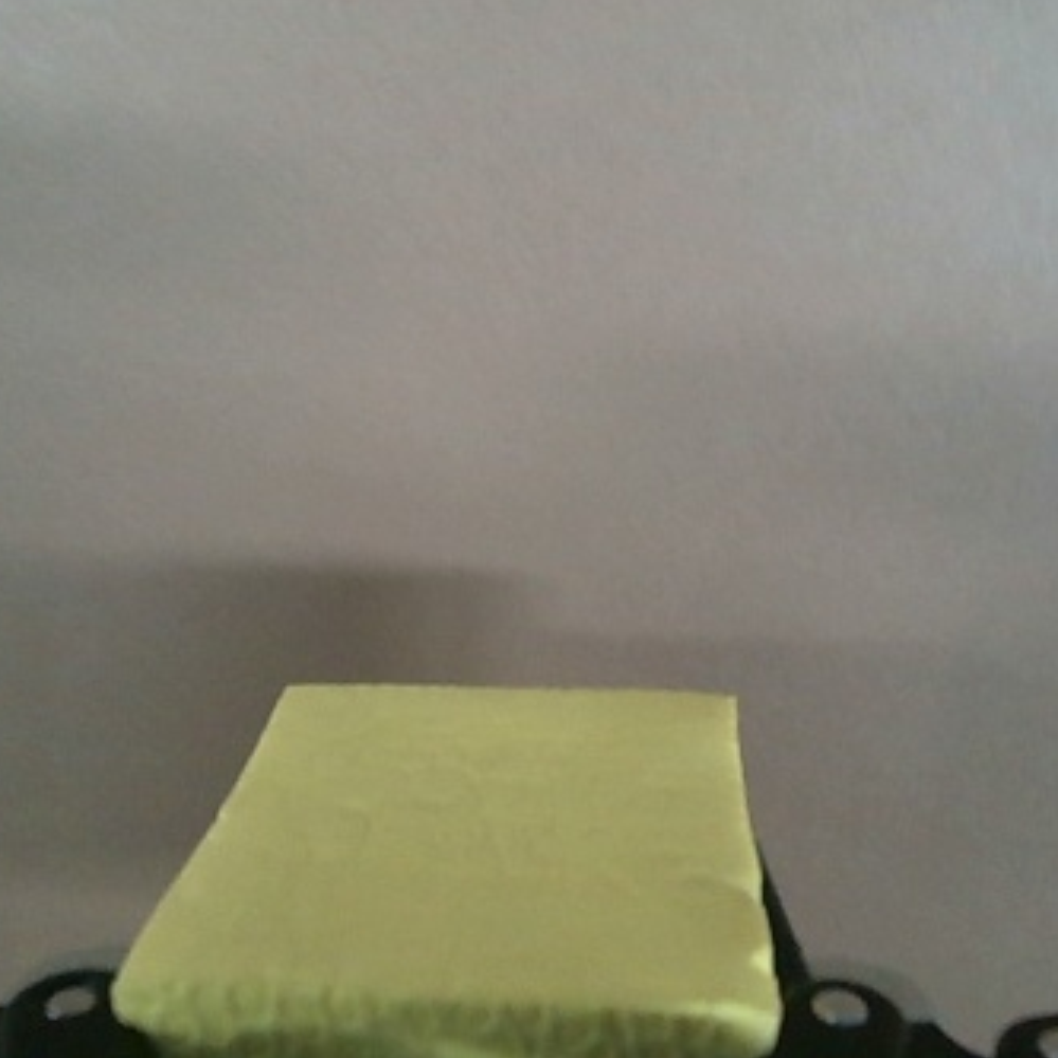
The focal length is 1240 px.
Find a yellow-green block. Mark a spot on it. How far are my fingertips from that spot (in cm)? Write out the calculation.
Where the fingertips would meet: at (495, 930), depth ≈ 16.4 cm
Yellow-green block: at (452, 973), depth ≈ 10.8 cm
Ahead = object depth - fingertip depth = 10.8 - 16.4 = -5.6 cm
Right of the fingertips ≈ 0.0 cm
Down from the fingertips ≈ -1.8 cm
Total distance = sqrt(ahead^2 + right^2 + down^2) = sqrt((-5.6)^2 + 0.0^2 + (-1.8)^2) = 5.9 cm
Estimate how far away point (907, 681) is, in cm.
23.5
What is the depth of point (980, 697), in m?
0.236
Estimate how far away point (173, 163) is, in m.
0.207
